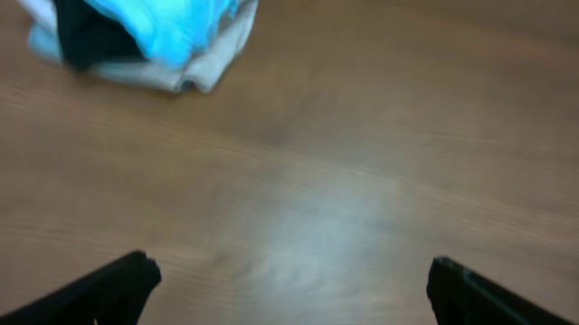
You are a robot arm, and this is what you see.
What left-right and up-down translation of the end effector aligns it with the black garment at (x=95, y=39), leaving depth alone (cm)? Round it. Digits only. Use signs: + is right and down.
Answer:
[-25, -5]
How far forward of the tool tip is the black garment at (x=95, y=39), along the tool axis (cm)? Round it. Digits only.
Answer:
33
